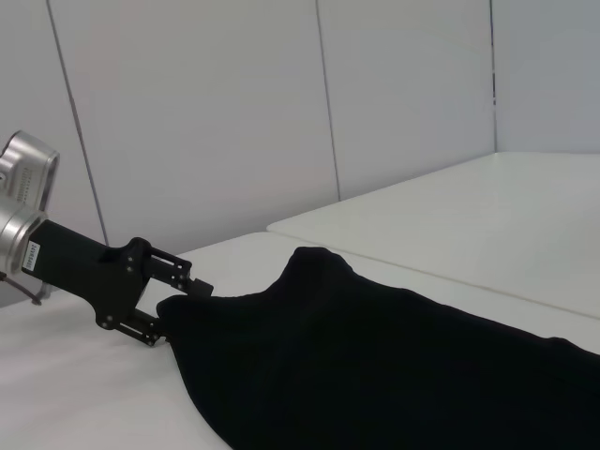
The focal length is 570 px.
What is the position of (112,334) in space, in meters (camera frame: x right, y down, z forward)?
(-0.182, 0.102, 0.539)

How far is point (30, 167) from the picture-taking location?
51.9 centimetres

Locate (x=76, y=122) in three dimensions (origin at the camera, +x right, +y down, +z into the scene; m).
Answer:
(-0.292, -0.133, 0.729)

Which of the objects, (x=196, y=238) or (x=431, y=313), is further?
(x=196, y=238)

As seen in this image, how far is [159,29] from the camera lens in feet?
2.498

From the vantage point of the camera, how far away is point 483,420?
13.25 inches

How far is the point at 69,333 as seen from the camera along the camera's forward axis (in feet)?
1.825

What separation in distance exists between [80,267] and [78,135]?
1.039 ft

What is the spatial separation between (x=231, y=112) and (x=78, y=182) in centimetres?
23.4

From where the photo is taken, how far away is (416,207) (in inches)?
33.07

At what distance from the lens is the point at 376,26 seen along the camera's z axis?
0.940m

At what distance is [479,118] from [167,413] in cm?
89.9

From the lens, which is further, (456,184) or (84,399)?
(456,184)

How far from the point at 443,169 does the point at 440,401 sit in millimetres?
768

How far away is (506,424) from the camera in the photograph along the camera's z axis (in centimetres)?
33.0

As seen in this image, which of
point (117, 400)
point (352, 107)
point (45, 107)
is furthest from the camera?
point (352, 107)

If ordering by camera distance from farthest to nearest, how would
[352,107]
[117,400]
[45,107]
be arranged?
[352,107]
[45,107]
[117,400]

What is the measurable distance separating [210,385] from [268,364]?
1.80 inches

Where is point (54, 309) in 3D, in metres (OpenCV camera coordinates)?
(-0.275, 0.092, 0.629)

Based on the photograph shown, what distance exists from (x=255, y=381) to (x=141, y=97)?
1.600 feet

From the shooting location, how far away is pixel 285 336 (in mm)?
468

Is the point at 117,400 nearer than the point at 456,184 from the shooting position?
Yes

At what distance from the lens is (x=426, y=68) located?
1.012m
